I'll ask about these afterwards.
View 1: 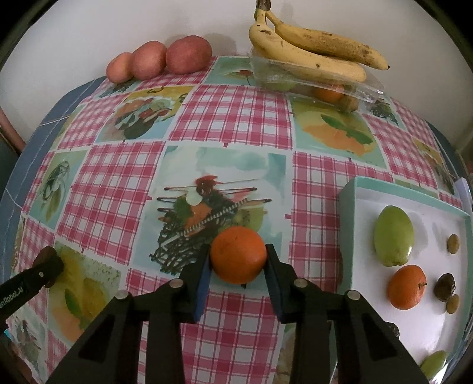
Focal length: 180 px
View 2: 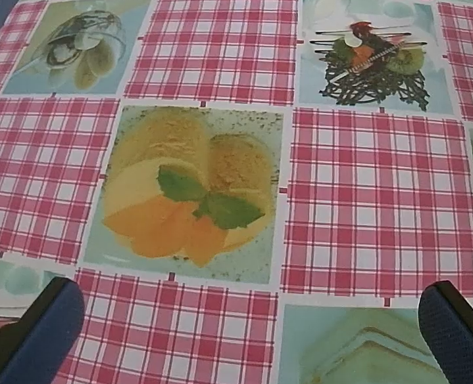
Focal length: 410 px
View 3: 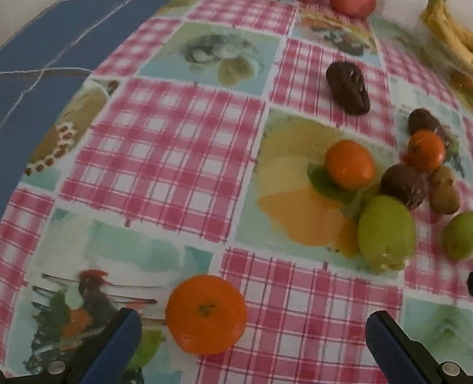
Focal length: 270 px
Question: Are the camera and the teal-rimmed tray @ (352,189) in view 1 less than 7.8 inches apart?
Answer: yes

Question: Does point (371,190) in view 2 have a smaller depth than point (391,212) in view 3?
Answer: no

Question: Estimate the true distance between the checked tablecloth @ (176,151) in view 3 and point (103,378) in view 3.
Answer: about 5.7 inches

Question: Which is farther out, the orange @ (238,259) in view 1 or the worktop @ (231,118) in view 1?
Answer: the worktop

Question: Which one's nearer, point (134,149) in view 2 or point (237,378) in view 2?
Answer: point (237,378) in view 2

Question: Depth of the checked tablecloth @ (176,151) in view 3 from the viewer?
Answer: about 7.0 inches

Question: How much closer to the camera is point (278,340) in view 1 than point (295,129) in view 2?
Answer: 6.2 inches

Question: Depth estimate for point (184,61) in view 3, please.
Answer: about 9.0 inches

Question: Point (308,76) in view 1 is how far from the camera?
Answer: about 6.1 inches

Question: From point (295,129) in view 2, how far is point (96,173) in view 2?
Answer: about 5.3 inches

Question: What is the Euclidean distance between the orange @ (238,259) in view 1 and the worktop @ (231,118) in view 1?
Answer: about 5.7 inches

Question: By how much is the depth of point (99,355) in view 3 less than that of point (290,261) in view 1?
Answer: 2.3 inches

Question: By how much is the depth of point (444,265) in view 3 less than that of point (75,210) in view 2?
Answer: 3.5 inches

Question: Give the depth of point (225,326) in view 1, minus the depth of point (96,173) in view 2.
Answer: -6.0 inches

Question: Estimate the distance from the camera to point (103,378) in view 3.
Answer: about 2.4 inches

